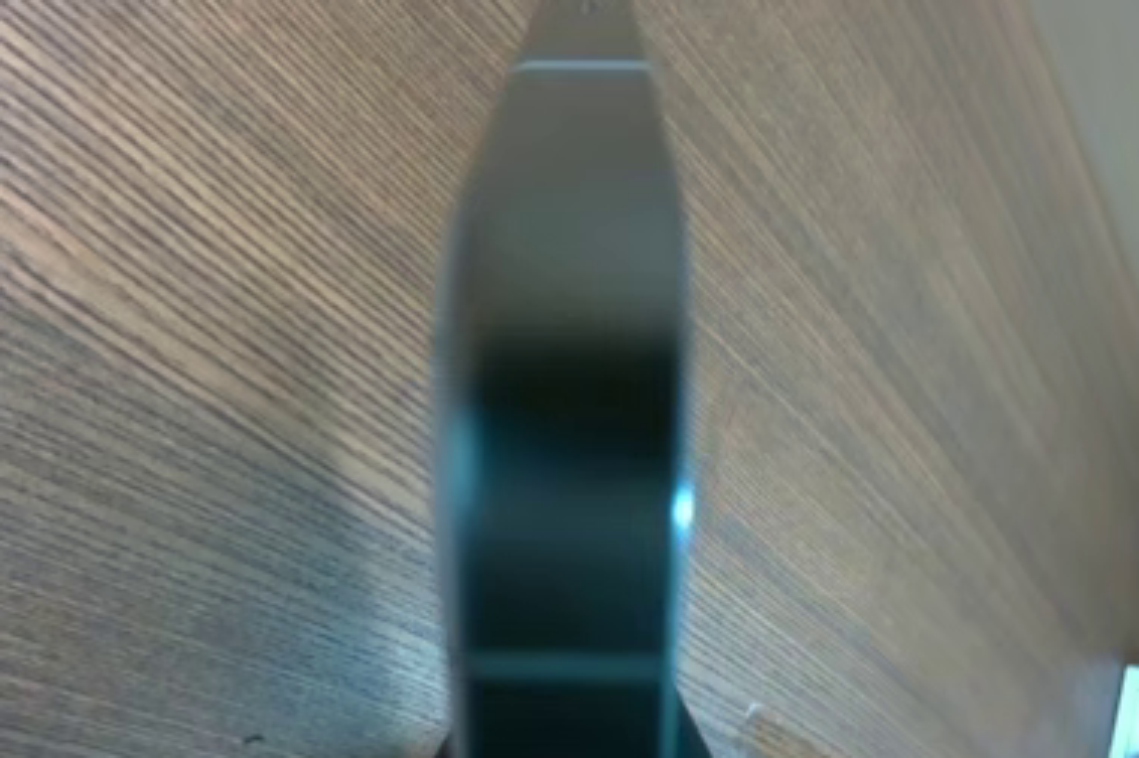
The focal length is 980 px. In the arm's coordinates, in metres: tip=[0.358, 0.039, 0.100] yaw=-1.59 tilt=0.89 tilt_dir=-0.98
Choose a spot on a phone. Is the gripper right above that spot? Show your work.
Phone: at (566, 430)
Where the gripper would land: (124, 556)
Offset right in the picture ≈ -0.033 m (measured in the arm's xy plane; from this camera angle, the point appears right of the landing spot)
Offset up in the picture ≈ 0.030 m
Picture right, in the arm's axes = (cos(yaw), sin(yaw)) = (cos(-1.59), sin(-1.59)) = (-0.019, -1.000)
Picture up, in the arm's axes = (-sin(yaw), cos(yaw)) = (1.000, -0.019)
Move = offset right × picture right + offset up × picture up = -0.033 × (-0.019, -1.000) + 0.030 × (1.000, -0.019) = (0.031, 0.032) m
Goal = tip + move = (0.358, 0.039) + (0.031, 0.032) = (0.389, 0.071) m
Distance to move = √(0.031² + 0.032²) = 0.045 m
Lined up (within 0.02 m)? 0.045 ≥ 0.02, so no
